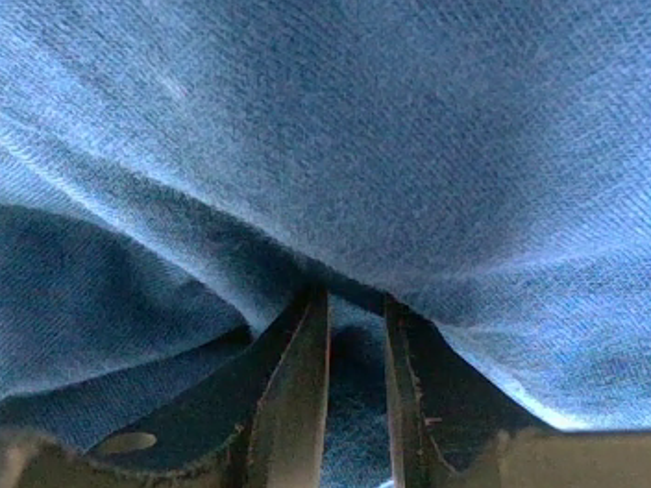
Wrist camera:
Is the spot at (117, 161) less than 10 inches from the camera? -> Yes.
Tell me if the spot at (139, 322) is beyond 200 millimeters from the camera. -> No.
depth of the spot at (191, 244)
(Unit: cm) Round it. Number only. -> 12
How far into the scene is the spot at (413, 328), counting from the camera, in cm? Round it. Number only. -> 11
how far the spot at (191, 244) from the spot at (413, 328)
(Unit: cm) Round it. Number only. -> 4
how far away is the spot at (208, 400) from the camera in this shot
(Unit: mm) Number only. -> 91
